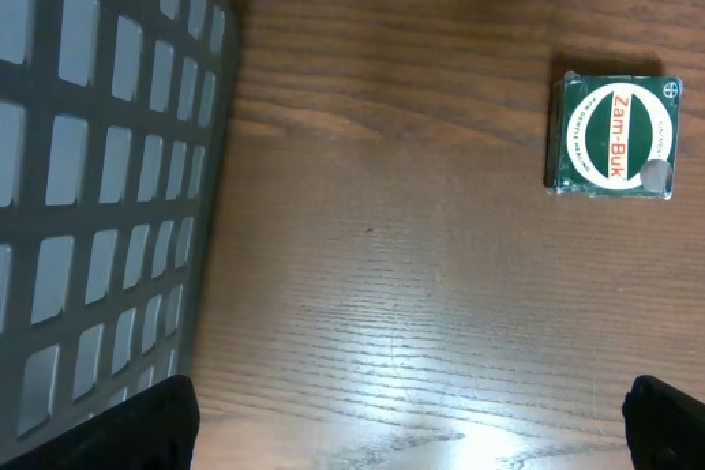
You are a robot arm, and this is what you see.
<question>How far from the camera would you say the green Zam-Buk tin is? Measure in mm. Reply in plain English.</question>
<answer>Seen from the camera, the green Zam-Buk tin lies at a depth of 233 mm.</answer>
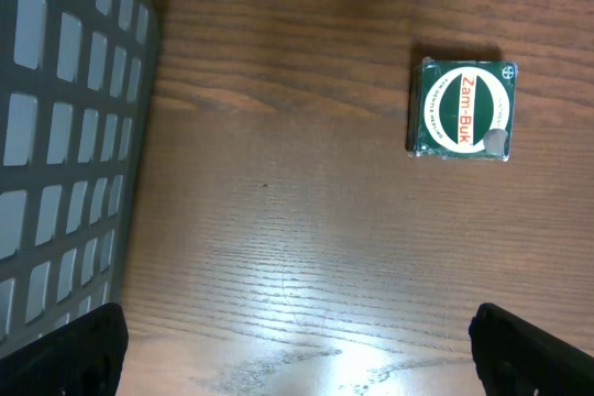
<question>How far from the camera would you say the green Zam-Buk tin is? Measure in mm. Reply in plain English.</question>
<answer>Seen from the camera, the green Zam-Buk tin lies at a depth of 233 mm.</answer>
